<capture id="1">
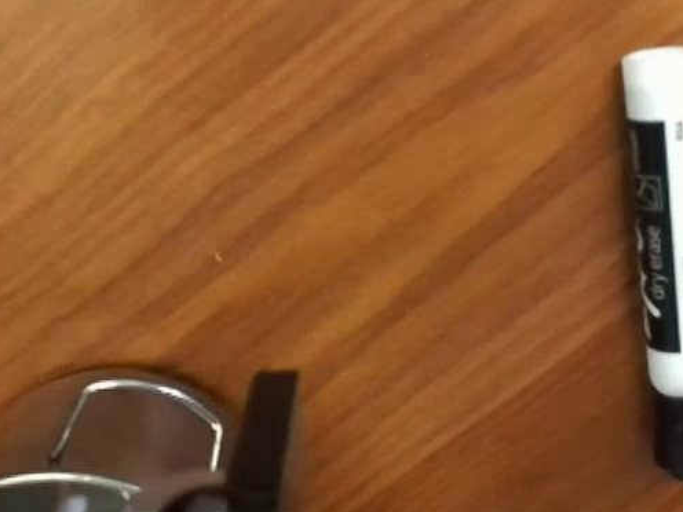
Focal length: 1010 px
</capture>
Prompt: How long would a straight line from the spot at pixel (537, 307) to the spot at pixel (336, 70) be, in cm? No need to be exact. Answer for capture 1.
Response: 9 cm

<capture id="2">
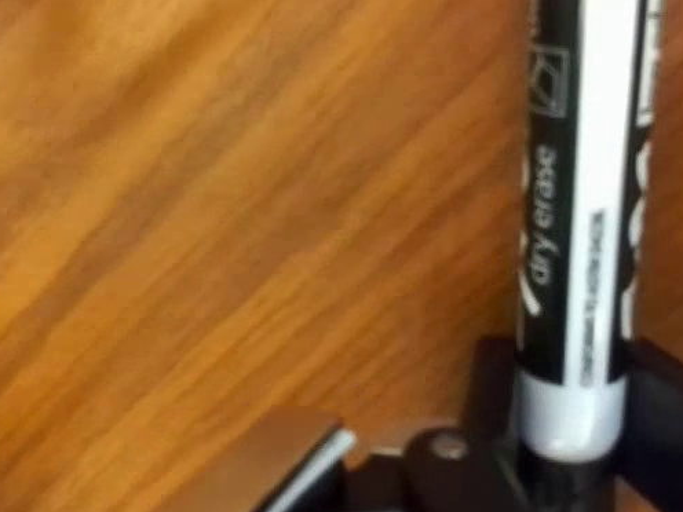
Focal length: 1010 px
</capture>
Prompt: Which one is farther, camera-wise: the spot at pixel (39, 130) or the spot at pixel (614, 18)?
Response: the spot at pixel (39, 130)

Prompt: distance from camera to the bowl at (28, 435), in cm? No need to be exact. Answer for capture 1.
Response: 25 cm

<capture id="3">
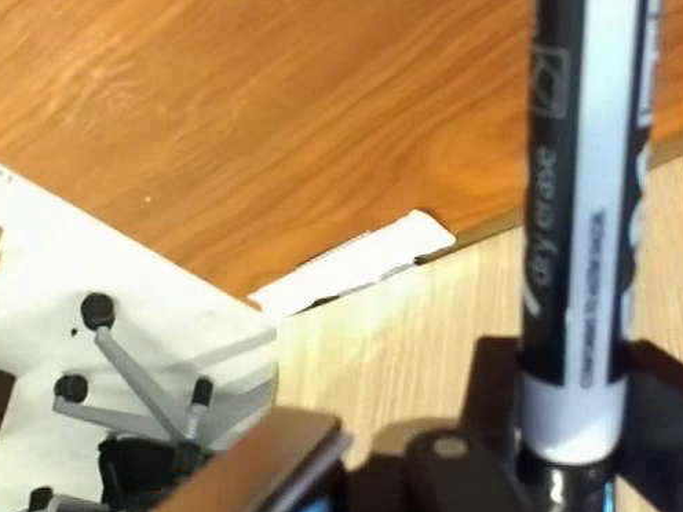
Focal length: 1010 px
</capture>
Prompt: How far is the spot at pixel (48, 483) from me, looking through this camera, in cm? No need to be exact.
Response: 259 cm

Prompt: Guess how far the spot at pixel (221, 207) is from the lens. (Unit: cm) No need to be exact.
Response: 43 cm

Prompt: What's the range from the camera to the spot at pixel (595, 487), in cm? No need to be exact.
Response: 15 cm

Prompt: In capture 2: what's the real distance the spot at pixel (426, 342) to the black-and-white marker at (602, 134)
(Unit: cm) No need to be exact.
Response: 6 cm

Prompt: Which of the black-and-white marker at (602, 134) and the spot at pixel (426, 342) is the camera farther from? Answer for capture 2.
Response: the spot at pixel (426, 342)

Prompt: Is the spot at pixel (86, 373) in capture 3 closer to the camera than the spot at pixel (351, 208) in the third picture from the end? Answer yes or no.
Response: no

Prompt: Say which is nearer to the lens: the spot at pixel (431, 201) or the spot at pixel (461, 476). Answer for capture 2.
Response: the spot at pixel (461, 476)

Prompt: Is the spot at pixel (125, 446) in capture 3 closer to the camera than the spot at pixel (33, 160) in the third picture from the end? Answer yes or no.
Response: no

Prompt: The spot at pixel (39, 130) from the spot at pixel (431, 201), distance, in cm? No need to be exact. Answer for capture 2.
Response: 7 cm

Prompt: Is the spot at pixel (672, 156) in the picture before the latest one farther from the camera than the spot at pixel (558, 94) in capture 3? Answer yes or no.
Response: yes

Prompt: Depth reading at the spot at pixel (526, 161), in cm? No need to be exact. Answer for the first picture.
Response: 27 cm

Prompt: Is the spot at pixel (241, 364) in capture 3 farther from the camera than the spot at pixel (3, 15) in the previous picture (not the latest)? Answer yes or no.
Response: yes

